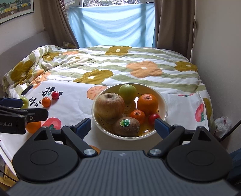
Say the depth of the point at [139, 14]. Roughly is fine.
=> Approximately 121 centimetres.
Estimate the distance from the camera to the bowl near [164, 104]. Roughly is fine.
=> Its depth is about 28 centimetres.
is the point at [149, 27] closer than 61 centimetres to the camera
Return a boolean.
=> false
